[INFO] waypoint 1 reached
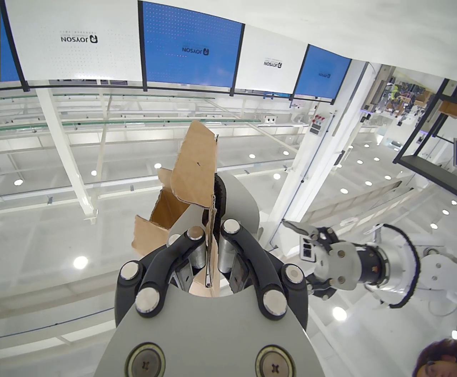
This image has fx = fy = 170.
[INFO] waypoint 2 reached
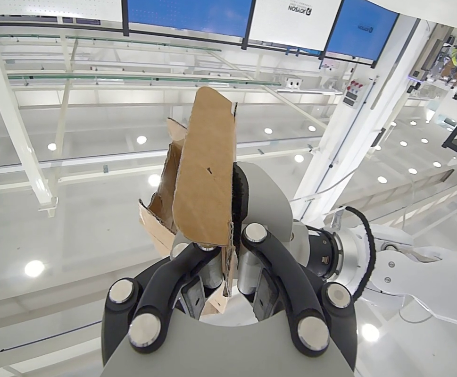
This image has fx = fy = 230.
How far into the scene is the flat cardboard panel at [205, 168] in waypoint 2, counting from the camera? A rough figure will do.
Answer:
~0.1 m
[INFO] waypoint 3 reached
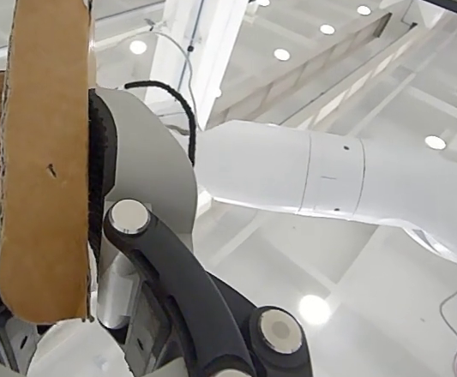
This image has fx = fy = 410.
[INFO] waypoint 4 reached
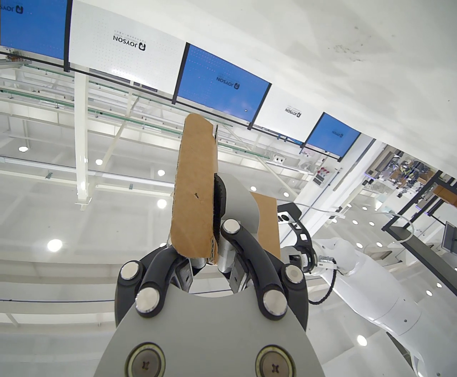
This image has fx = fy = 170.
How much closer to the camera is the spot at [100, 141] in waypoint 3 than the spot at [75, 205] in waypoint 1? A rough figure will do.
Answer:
3.4 m
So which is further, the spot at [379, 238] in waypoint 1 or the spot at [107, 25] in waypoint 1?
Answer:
The spot at [107, 25] in waypoint 1
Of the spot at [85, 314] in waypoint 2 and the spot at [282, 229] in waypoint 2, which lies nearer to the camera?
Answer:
The spot at [282, 229] in waypoint 2
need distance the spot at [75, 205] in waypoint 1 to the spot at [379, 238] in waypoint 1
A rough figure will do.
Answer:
~4.6 m
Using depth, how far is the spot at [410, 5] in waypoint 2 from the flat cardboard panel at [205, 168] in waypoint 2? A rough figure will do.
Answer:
~0.5 m
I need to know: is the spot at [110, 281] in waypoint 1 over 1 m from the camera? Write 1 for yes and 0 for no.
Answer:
1
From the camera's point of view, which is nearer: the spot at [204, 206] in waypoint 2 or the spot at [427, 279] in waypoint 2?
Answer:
The spot at [204, 206] in waypoint 2
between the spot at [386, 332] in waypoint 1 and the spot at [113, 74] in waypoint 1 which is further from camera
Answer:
The spot at [386, 332] in waypoint 1
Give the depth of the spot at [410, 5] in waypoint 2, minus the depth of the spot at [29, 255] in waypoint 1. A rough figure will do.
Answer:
-2.5 m
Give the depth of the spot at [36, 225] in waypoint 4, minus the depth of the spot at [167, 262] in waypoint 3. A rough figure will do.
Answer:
2.9 m
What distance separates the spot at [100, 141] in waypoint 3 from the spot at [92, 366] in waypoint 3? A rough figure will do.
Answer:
~3.4 m
